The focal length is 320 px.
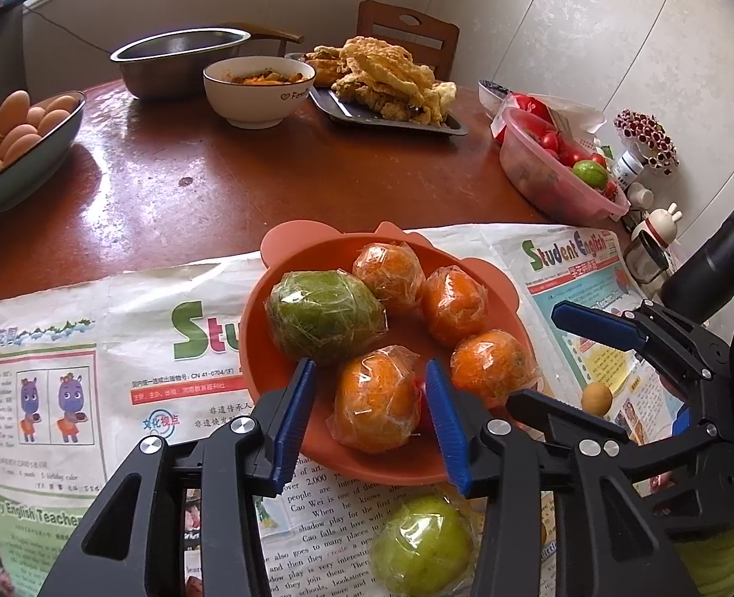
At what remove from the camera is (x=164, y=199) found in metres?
0.192

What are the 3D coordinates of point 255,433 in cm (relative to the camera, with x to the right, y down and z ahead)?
(-3.0, 3.7, 7.7)

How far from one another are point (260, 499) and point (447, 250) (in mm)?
204

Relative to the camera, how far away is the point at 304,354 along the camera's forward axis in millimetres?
130

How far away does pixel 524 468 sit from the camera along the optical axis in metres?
0.061

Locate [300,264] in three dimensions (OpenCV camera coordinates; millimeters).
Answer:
(-35, -18, 161)

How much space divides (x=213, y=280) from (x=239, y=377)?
5.8 centimetres

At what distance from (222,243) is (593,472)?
0.213 meters

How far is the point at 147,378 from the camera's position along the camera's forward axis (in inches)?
4.87

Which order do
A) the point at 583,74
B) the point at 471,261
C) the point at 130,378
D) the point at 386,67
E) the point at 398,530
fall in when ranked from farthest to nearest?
the point at 583,74
the point at 386,67
the point at 471,261
the point at 130,378
the point at 398,530

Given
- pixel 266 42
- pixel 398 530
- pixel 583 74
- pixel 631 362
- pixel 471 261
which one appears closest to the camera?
pixel 398 530

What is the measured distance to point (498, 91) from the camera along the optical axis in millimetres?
512

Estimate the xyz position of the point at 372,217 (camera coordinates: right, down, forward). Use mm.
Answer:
(4, -62, 236)

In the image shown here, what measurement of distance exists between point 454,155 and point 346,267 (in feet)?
0.829

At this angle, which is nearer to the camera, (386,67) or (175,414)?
(175,414)

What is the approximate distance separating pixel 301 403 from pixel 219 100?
0.273 metres

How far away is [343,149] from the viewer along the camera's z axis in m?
0.283

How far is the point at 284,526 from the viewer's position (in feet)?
0.358

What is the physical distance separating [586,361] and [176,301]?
11.78 inches

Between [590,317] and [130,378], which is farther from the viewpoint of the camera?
[590,317]

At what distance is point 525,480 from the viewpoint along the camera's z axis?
5.7 cm

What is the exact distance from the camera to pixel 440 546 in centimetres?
8.9

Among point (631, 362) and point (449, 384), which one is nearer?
point (449, 384)
